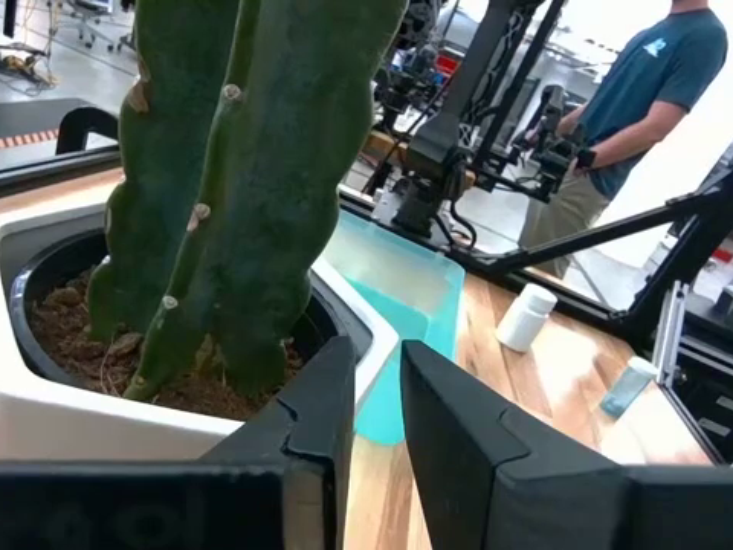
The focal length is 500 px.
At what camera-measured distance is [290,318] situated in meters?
0.167

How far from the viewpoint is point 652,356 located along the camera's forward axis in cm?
69.7

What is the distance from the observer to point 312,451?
60 mm

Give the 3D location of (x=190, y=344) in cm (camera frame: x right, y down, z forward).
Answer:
(-5.6, 2.2, 15.3)

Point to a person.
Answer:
(652,92)

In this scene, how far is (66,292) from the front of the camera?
0.170 metres

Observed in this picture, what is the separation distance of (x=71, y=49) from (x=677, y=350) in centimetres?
493.3

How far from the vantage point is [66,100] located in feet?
10.674

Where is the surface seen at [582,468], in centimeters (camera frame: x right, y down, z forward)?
(2.5, 2.2, 5.8)

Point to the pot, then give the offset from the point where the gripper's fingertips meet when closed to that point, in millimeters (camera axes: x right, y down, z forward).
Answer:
(119,420), offset (-63, 15, 6)

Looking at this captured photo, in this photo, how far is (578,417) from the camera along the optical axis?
50.3 cm

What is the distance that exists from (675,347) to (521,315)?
257 mm

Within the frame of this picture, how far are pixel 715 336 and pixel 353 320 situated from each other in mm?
2316

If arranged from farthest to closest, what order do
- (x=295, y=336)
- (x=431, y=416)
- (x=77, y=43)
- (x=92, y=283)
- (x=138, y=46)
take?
(x=77, y=43)
(x=295, y=336)
(x=92, y=283)
(x=138, y=46)
(x=431, y=416)

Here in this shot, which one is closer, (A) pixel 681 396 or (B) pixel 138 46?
(B) pixel 138 46

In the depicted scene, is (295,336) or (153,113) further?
(295,336)

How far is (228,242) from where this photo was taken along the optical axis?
0.465ft

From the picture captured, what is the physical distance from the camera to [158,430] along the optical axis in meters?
0.118

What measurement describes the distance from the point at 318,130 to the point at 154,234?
0.193ft
